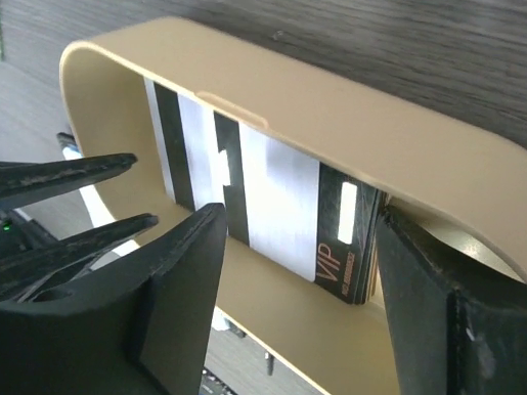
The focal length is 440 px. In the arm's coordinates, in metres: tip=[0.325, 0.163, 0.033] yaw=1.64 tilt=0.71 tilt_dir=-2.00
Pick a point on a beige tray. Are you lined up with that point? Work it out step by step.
Beige tray: at (479, 190)
Going straight down, the gripper lands at: (314, 200)
Error right in the picture ≈ 0.056 m
Error up in the picture ≈ 0.037 m
Picture right, in the arm's axes = (cos(yaw), sin(yaw)) = (cos(1.64), sin(1.64)) = (-0.069, 0.998)
Picture up, in the arm's axes = (-sin(yaw), cos(yaw)) = (-0.998, -0.069)
Move = error right · picture right + error up · picture up = 0.056 · (-0.069, 0.998) + 0.037 · (-0.998, -0.069) = (-0.041, 0.053) m
Target = tip + move = (0.325, 0.163) + (-0.041, 0.053) = (0.284, 0.216) m
Distance to move = √((-0.041)² + 0.053²) = 0.067 m
Lined up (within 0.02 m)? 0.067 ≥ 0.02, so no
